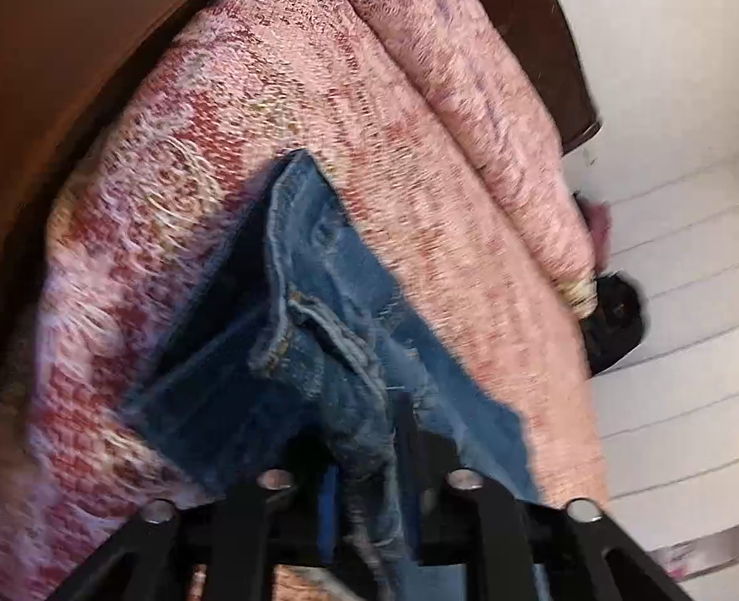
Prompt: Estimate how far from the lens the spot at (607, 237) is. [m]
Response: 2.379 m

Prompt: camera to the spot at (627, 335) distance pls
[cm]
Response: 198.3 cm

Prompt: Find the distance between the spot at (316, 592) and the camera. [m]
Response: 0.123 m

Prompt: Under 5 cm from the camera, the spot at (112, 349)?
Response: No

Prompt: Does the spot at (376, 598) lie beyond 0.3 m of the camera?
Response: No

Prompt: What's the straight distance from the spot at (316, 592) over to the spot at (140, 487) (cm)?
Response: 8.4 cm

